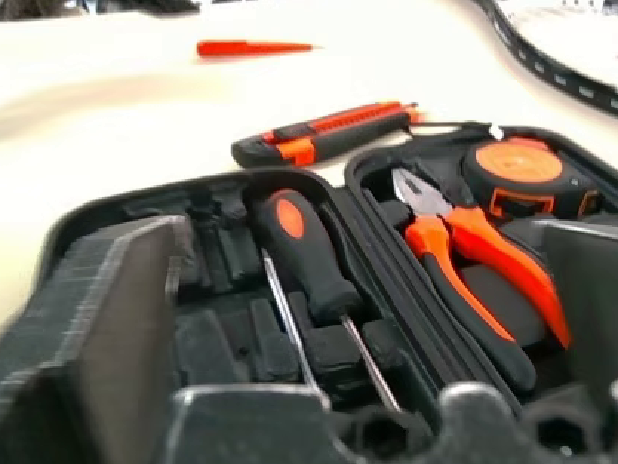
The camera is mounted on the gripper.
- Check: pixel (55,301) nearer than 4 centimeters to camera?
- no
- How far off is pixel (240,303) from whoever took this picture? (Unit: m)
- 0.262 meters
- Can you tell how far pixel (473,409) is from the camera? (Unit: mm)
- 52 millimeters
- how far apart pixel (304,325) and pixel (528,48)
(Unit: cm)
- 36.5 centimeters
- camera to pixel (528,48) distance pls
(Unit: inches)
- 19.1 inches
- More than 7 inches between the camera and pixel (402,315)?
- yes
